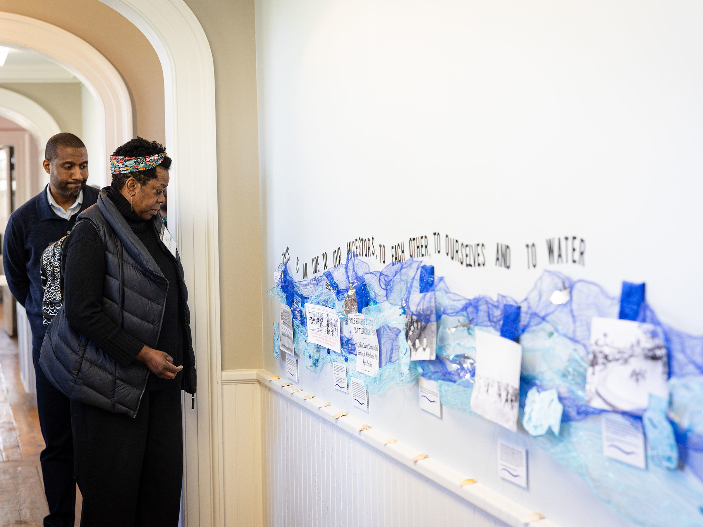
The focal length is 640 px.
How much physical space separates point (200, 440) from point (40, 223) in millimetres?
1112

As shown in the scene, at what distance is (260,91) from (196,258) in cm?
72

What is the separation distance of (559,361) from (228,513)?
1.99 meters

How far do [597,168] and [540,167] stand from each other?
0.13 metres

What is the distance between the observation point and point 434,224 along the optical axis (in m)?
1.46

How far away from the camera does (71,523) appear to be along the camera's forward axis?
2.75 meters

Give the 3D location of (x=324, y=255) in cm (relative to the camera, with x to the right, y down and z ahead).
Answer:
(-9, -3, 204)

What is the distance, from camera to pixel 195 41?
254 centimetres

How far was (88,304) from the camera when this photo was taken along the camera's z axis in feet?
6.64

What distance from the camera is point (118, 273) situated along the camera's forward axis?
6.93 feet

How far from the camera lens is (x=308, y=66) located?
2.11 m

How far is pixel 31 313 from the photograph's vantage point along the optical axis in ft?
8.76

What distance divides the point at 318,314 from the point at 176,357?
2.00ft

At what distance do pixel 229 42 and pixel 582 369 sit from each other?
2071mm

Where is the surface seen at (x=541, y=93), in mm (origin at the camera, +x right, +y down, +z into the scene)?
(336, -301, 1123)

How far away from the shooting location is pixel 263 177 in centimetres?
257

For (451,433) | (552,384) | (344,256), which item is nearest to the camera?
(552,384)

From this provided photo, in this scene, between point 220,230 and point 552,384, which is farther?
point 220,230

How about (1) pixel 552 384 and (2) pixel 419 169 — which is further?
(2) pixel 419 169

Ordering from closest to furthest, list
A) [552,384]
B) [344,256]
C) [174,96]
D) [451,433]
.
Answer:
[552,384], [451,433], [344,256], [174,96]

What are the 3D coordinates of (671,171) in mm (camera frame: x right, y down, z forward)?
(455, -131, 900)

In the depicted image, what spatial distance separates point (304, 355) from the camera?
7.27ft

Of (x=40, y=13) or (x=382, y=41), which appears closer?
(x=382, y=41)
